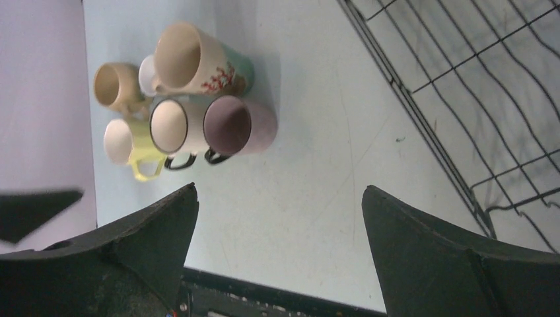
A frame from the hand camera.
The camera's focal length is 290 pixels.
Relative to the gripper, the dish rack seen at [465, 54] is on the right.
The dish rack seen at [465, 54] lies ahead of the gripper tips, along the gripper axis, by 23.4 centimetres.
